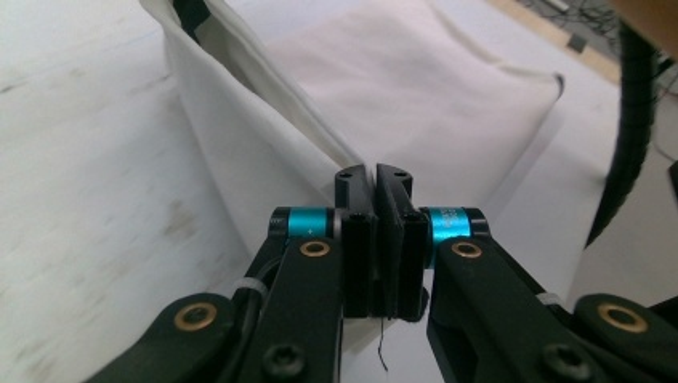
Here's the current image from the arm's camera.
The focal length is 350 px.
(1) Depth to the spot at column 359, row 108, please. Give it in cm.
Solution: Roughly 24.3 centimeters.
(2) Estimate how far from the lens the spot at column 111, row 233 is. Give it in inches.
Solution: Roughly 6.1 inches.
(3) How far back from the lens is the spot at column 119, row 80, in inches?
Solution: Roughly 8.0 inches.
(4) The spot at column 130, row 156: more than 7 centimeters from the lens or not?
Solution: Yep.
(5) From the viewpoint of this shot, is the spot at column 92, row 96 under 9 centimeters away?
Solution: Nope.
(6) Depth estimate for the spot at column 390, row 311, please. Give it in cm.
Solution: Roughly 9.1 centimeters.
